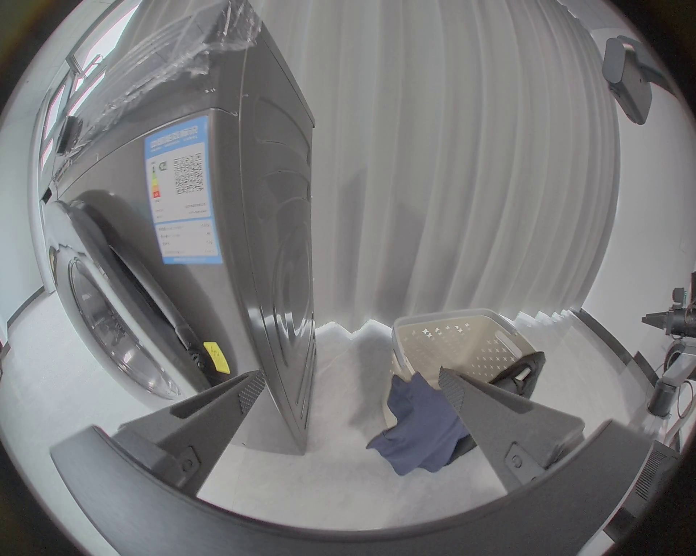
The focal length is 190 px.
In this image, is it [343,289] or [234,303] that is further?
[343,289]

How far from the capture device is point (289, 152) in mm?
248

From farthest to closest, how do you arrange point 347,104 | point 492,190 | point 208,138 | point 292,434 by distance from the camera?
point 492,190
point 347,104
point 292,434
point 208,138

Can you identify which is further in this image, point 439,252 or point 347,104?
point 439,252

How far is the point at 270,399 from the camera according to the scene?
0.765ft

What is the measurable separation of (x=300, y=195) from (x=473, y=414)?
1.283 feet

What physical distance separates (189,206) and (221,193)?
0.097 feet

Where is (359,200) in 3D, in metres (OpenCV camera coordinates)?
(0.040, -0.266, 0.619)

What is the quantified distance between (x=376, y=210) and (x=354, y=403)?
2.319 feet

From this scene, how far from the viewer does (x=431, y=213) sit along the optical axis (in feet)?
2.095

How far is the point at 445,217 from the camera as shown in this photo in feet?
2.327

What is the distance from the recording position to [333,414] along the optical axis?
0.552 metres

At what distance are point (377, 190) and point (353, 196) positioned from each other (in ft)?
0.295

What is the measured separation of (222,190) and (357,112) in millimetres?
638

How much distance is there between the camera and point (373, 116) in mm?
475

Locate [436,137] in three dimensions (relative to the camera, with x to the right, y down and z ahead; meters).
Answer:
(0.299, -0.478, 0.510)

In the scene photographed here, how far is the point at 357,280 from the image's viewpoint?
0.754 meters

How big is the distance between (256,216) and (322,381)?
0.681 meters

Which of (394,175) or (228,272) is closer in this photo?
(228,272)

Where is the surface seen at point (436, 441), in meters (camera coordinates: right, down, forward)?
(0.164, 0.305, 0.261)

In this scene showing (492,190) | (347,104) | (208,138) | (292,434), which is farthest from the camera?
(492,190)

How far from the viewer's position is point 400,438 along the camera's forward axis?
1.008ft

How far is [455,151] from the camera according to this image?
1.913 feet
